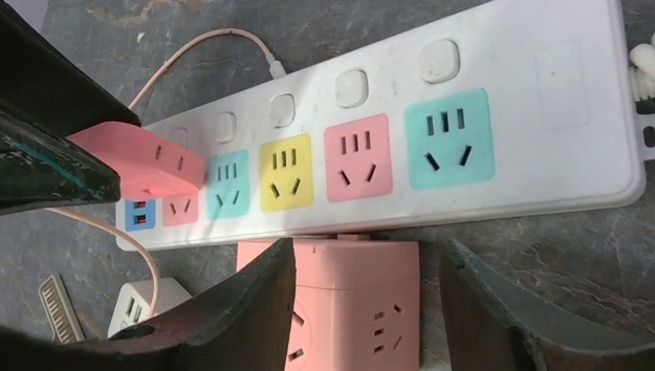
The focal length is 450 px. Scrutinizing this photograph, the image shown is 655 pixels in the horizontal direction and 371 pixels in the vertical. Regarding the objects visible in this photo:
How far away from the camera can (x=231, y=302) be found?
0.093 metres

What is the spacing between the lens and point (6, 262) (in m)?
0.504

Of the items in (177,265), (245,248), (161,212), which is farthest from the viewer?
(177,265)

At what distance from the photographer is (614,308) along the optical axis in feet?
0.499

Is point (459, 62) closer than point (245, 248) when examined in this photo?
Yes

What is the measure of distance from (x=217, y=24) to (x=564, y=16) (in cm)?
23.0

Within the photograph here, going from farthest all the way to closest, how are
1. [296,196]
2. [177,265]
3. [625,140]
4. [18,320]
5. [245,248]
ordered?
1. [18,320]
2. [177,265]
3. [296,196]
4. [245,248]
5. [625,140]

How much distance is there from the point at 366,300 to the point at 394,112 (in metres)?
0.075

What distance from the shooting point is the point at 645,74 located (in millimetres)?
131

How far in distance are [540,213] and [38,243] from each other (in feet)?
1.530

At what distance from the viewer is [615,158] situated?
0.131 metres

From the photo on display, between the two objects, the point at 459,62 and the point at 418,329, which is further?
the point at 418,329

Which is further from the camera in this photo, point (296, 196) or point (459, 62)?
point (296, 196)

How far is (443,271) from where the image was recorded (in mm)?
134

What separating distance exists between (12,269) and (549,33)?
1.794 feet

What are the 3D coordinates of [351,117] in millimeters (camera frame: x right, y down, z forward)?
(11, -29, 196)

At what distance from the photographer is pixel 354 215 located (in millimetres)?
191

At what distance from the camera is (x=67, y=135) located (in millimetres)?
241

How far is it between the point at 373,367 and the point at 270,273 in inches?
3.09

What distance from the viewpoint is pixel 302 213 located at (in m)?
0.209

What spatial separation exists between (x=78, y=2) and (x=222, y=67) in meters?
0.233

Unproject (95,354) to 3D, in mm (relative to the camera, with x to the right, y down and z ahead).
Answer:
(-22, 16, 45)

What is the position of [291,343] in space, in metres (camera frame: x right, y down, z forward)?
(-0.013, 0.058, 0.166)
